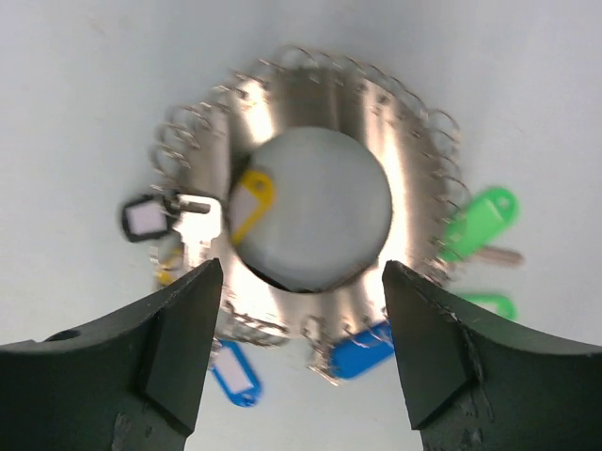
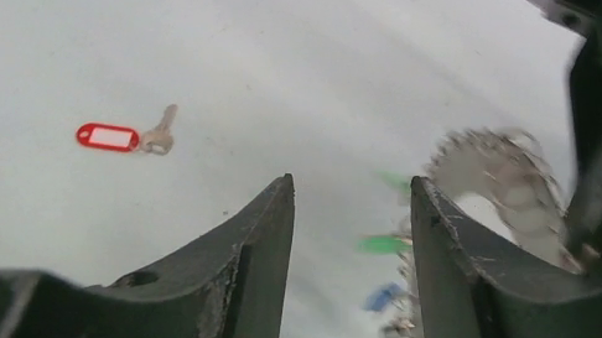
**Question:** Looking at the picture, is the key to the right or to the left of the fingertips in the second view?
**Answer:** left

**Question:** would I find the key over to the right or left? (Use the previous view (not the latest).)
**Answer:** left

